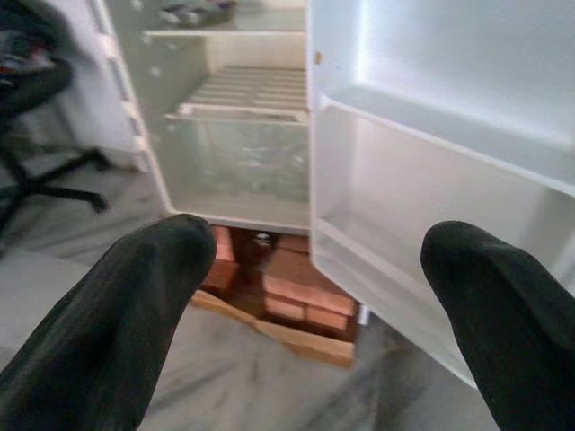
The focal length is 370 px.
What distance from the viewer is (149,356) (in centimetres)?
7.1

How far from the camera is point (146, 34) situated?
697 millimetres

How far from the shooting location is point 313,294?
0.787 metres

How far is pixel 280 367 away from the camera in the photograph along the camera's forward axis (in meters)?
0.836

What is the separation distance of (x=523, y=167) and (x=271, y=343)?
68.3 centimetres

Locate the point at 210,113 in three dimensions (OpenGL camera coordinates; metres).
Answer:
(-0.175, 0.225, -0.808)

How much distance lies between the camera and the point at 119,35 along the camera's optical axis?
0.648 m

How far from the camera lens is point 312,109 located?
1.641ft

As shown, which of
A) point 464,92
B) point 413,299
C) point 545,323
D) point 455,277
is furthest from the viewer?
point 413,299

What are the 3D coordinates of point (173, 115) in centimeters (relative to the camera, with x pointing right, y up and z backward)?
(-26.1, 22.6, -82.6)

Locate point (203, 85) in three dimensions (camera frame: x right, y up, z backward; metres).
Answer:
(-0.207, 0.311, -0.877)

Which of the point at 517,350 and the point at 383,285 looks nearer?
the point at 517,350

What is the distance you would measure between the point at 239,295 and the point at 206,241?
34.49 inches

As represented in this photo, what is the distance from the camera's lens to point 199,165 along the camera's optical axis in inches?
37.16

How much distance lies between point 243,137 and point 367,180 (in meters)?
0.359

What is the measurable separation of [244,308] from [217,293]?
93 millimetres

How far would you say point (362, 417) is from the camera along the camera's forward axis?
763 mm

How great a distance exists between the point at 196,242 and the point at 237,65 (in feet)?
3.179

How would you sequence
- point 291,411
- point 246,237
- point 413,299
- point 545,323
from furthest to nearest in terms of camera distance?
1. point 246,237
2. point 291,411
3. point 413,299
4. point 545,323

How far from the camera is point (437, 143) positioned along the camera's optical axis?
16.16 inches

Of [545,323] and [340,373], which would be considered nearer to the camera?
[545,323]

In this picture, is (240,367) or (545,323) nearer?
(545,323)

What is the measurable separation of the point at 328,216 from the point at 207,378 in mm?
488
